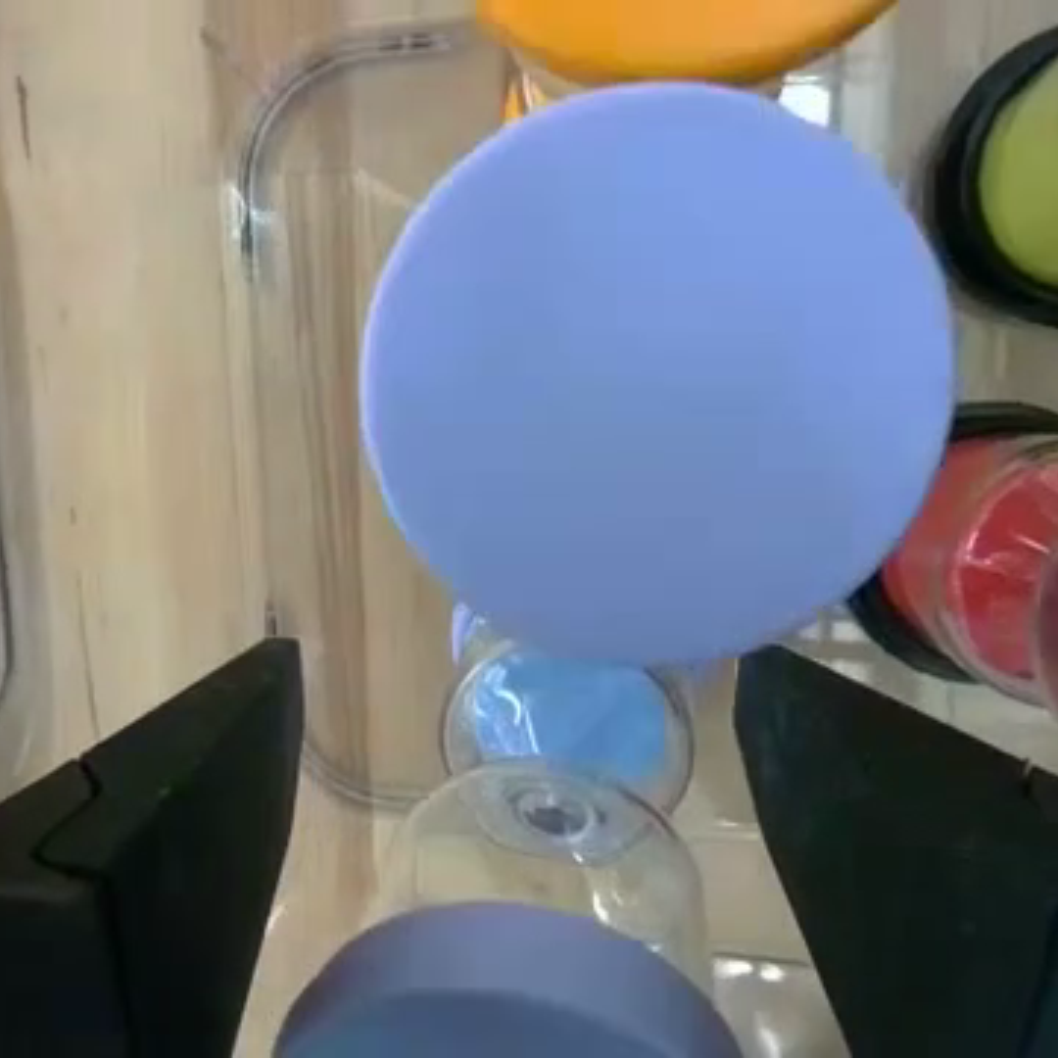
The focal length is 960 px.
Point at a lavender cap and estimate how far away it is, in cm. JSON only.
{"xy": [656, 371], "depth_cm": 6.7}
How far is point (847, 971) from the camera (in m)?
0.084
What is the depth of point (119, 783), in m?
0.072
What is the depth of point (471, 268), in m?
0.068
